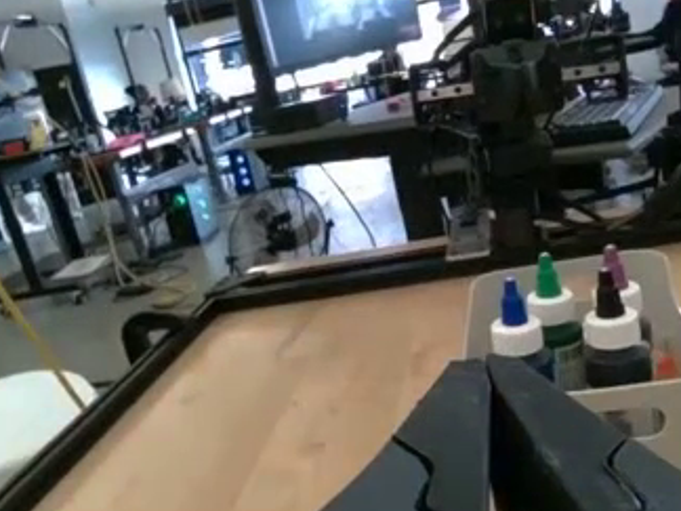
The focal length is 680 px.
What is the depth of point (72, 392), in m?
1.145
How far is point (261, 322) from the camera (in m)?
0.755
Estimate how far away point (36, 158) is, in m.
3.959
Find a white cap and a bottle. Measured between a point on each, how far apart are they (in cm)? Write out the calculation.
White cap: at (608, 333), depth: about 37.2 cm
Bottle: at (516, 331), depth: about 37.6 cm
Difference across the image: about 5.0 cm
Depth difference = 37.6 - 37.2 = 0.4 cm
Straight-line distance = sqrt(difference across the image^2 + depth difference^2) = sqrt(5.0^2 + 0.4^2) = 5.0 cm
